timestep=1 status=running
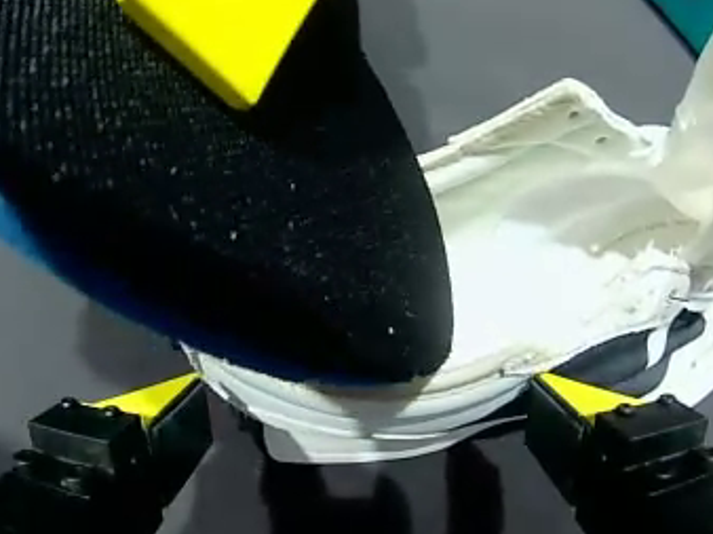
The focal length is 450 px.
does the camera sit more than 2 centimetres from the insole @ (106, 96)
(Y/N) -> Y
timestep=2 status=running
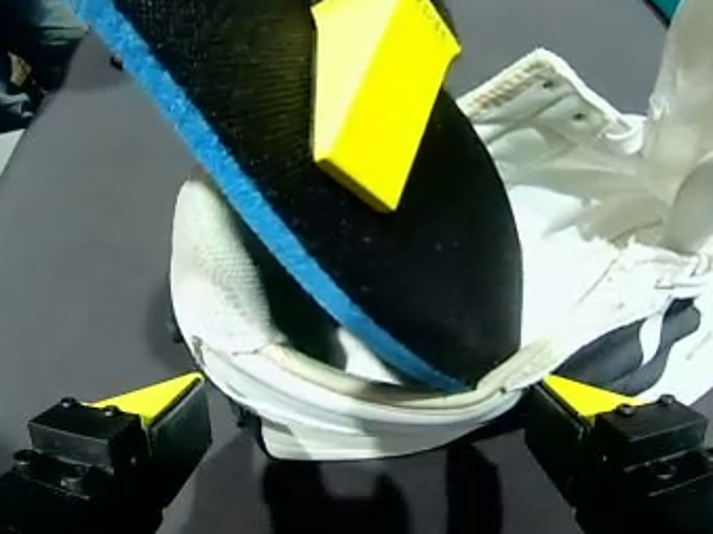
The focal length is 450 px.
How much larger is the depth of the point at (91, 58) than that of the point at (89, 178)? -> 7.6 centimetres
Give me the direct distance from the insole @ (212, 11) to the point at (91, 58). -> 39.9 centimetres
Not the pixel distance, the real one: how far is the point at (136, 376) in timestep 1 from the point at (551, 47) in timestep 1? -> 36.5 centimetres
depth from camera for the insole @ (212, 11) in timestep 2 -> 5.3 centimetres
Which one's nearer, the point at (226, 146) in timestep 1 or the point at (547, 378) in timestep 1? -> The point at (226, 146) in timestep 1
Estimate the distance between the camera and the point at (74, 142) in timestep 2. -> 28.0 centimetres
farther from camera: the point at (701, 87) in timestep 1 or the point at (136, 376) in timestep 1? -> The point at (136, 376) in timestep 1
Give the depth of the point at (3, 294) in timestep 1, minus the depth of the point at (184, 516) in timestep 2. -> 5.5 centimetres
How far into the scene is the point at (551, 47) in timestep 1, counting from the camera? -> 30.3 centimetres
